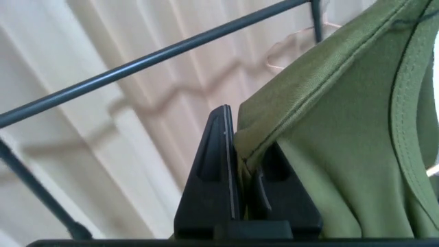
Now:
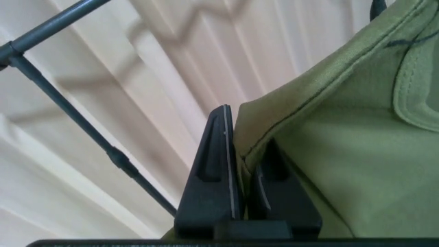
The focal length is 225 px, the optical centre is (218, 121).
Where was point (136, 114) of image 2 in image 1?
[103, 179]
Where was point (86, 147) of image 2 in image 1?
[39, 215]
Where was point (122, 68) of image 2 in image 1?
[95, 132]
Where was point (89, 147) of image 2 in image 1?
[43, 215]
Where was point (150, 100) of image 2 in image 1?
[120, 165]
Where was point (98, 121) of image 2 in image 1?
[61, 189]
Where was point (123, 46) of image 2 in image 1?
[101, 114]
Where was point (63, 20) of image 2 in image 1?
[50, 103]
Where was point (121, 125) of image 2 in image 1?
[85, 191]
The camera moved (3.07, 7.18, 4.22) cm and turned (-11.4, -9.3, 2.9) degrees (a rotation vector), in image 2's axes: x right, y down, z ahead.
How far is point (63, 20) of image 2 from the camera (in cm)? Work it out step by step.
In image 1: (50, 103)
Lens distortion: small
Without the rotation = (50, 103) rotated by (11.4, 9.3, -2.9) degrees = (95, 68)
Disparity in y = 68 - 20 = 48 px
Pixels from centre = 68 - 121 = -53 px
Depth = (focal length · move down - pixels from centre · move ahead) / disparity = (225 · 7.18 - (-53) · 4.22) / 48 = (1615.5 - (-223.66)) / 48 = 1839.16 / 48 = 38.3 cm
